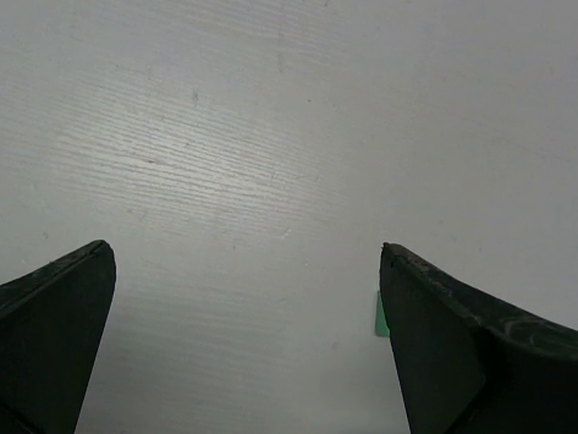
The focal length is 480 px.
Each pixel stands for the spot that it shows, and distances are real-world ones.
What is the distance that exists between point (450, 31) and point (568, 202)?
0.174 m

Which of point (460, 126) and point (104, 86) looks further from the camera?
point (460, 126)

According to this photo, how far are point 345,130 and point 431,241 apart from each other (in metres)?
0.105

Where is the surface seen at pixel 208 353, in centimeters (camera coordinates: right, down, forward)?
(-5.1, 8.5, 30.0)

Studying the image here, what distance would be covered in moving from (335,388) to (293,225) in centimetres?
11.3

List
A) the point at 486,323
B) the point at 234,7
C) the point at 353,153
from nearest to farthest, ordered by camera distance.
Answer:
the point at 486,323 < the point at 234,7 < the point at 353,153

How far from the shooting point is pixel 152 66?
0.295 metres

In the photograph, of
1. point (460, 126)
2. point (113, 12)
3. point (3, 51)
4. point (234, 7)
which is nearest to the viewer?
point (3, 51)

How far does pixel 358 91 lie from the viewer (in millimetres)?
346

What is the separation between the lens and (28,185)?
268 mm

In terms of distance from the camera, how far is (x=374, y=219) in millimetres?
345

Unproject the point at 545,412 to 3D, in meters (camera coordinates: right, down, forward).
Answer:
(0.034, 0.026, 0.066)

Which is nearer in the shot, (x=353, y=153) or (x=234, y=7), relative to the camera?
(x=234, y=7)

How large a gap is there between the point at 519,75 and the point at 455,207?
0.130 m

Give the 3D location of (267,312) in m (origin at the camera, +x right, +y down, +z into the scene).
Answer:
(-0.015, 0.062, 0.314)

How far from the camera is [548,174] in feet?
1.323

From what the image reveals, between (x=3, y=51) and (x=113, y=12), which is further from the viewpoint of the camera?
(x=113, y=12)

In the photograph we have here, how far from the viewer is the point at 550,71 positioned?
16.16 inches

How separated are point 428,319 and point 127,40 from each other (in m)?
0.261

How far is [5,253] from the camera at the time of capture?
0.262 meters

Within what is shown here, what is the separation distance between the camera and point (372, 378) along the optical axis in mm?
338

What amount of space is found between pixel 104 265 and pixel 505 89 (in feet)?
1.187

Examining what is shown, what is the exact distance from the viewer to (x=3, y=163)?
10.38 inches
